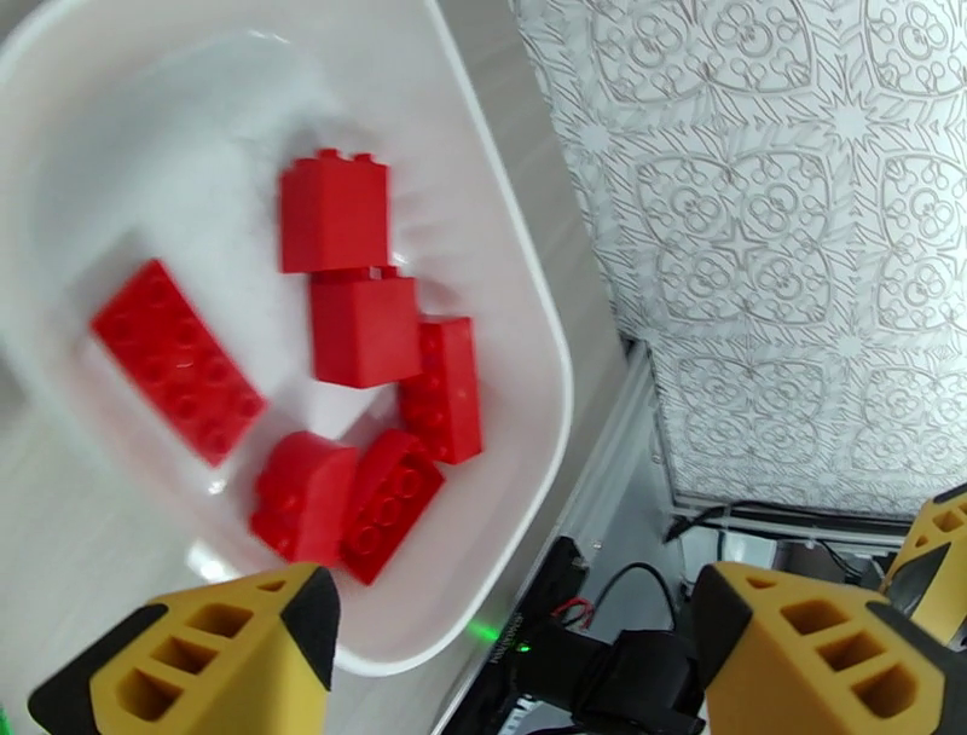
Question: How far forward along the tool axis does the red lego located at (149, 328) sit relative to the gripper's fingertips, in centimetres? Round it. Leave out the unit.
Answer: 5

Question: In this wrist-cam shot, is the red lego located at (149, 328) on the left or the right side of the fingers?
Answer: left

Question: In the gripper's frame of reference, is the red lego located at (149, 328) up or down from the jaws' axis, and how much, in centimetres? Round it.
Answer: up by 4

